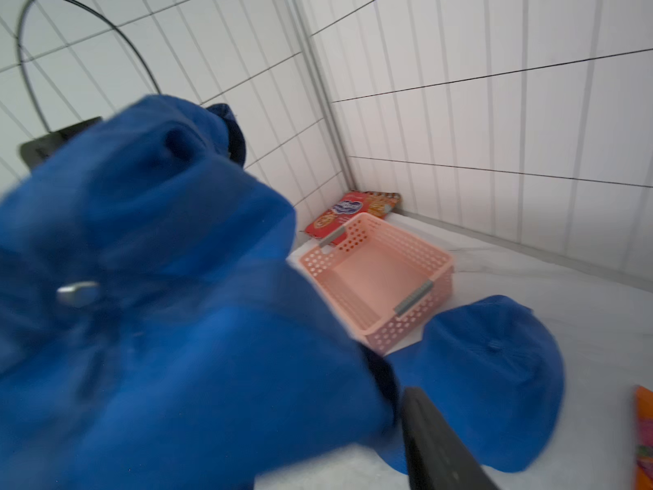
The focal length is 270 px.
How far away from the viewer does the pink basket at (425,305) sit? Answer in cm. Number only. 48.3
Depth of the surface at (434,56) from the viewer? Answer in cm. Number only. 49.7
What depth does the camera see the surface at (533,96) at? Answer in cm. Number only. 41.0
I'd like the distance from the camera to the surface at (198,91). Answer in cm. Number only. 64.7
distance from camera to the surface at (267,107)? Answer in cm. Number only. 74.1
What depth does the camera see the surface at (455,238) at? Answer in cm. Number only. 62.3
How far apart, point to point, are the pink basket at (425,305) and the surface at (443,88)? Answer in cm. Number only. 38.1
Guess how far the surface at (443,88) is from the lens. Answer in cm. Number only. 51.5
